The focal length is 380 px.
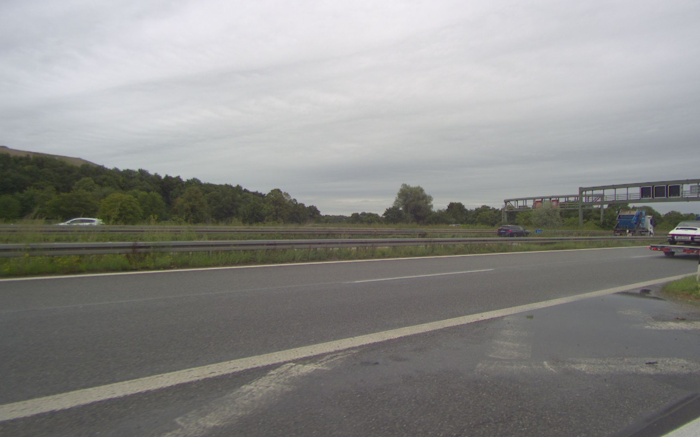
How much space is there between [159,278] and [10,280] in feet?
9.42

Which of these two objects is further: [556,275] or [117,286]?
[556,275]

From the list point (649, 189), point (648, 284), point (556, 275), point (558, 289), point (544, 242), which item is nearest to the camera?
point (558, 289)

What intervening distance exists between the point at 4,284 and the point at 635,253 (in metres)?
24.5

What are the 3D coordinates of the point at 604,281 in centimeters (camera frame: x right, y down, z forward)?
(665, 158, 993)

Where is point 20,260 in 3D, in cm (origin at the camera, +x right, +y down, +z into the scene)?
(-809, 98, 957)

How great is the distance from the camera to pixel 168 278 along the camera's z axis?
28.8ft

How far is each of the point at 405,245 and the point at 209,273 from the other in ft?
31.4

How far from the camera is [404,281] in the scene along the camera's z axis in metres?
9.29

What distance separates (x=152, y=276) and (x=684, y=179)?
74.1 meters

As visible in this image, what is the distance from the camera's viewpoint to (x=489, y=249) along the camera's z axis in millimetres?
19806

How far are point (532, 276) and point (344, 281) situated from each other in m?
5.56

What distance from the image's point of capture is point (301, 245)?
46.5ft

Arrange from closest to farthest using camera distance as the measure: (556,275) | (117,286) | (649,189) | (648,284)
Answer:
1. (117,286)
2. (648,284)
3. (556,275)
4. (649,189)

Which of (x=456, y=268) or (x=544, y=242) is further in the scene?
(x=544, y=242)

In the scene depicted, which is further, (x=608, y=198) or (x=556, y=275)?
(x=608, y=198)

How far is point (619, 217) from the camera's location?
4625 centimetres

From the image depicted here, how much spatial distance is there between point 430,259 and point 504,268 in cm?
279

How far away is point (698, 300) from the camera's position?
8.46 m

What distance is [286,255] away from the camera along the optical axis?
44.4ft

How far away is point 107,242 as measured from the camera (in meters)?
10.7

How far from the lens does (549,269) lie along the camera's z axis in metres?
12.4

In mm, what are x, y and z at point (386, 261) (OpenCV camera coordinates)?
(1261, 1439, 13212)
